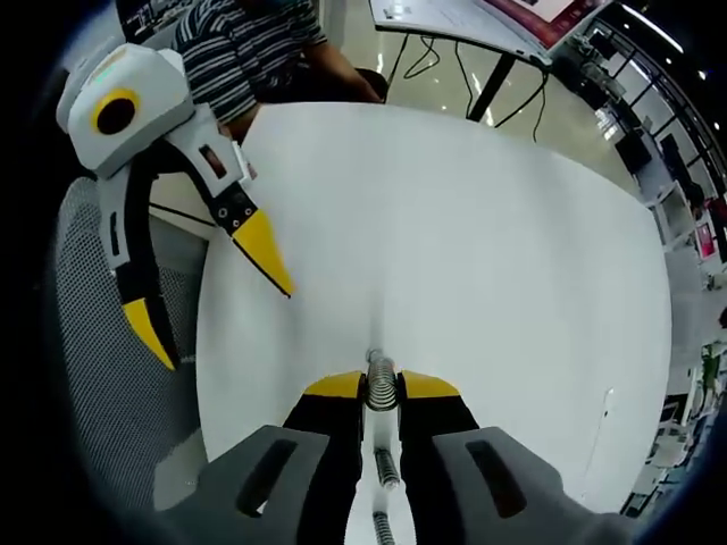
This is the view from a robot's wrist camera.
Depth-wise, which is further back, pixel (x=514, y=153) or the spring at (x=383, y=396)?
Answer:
Pixel (x=514, y=153).
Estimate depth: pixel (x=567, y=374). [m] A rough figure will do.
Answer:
0.21m.
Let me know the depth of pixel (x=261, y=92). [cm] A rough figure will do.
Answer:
41cm.
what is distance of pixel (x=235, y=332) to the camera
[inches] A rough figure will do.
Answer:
8in.
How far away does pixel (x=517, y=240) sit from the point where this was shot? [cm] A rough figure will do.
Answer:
25cm.
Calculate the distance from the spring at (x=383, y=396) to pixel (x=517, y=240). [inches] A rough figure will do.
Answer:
10in.
